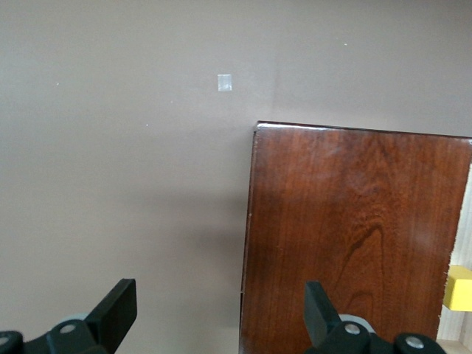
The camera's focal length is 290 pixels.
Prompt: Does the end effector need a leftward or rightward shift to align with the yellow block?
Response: right

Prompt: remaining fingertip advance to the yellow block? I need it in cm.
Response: 22.7 centimeters

